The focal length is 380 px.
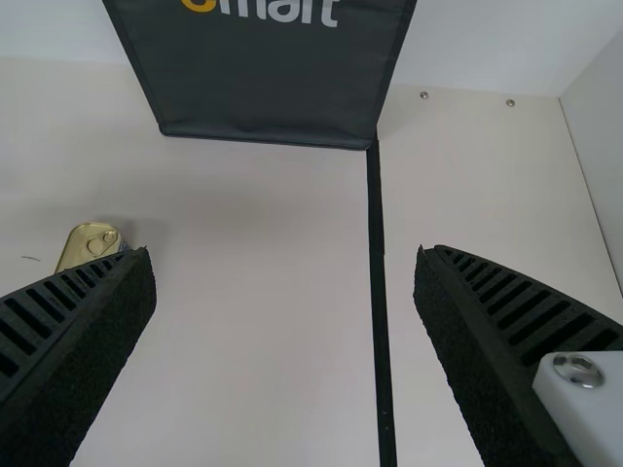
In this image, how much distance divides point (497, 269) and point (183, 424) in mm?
383

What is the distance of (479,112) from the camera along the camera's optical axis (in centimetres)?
58.9

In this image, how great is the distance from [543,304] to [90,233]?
0.44m

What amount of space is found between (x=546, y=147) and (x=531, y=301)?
1.941ft

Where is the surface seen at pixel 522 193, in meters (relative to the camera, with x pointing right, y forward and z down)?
(0.293, 0.530, -0.056)

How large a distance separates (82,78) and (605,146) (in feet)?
2.48

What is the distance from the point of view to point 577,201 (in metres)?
0.53

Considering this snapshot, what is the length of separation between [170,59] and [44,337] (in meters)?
0.41

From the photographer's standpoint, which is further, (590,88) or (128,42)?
(590,88)

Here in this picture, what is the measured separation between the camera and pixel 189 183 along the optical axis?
0.50 m

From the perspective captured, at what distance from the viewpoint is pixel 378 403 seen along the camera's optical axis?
40.3 cm

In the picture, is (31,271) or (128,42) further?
(31,271)

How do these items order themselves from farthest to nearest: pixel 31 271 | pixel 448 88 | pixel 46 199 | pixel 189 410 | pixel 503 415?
pixel 448 88
pixel 46 199
pixel 31 271
pixel 189 410
pixel 503 415

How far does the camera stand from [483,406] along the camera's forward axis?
0.239 ft

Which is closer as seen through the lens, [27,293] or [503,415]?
[503,415]

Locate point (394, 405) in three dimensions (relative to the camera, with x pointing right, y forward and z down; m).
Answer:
(0.087, 0.403, 0.183)

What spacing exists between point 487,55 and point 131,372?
623 millimetres

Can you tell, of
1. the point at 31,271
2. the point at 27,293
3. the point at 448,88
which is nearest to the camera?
the point at 27,293

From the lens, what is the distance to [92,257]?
401 millimetres

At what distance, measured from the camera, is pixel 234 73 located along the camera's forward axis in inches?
17.08

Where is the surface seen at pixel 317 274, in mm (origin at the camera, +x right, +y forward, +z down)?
(7, 459, 50)

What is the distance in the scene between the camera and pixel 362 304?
44.8cm

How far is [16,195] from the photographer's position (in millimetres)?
477
